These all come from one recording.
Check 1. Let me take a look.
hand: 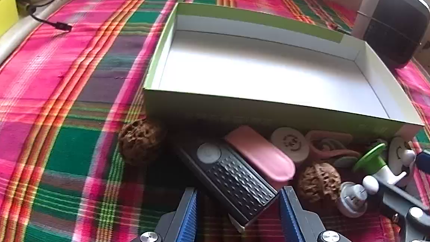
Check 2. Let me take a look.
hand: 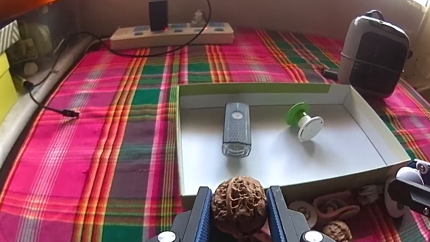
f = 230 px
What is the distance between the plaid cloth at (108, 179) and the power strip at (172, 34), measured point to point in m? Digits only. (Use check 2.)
0.317

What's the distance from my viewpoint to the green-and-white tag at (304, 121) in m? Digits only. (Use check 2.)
0.244

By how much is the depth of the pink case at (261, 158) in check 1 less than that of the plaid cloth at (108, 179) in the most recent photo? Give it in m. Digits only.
0.064

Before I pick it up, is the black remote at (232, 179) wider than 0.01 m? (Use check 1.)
yes

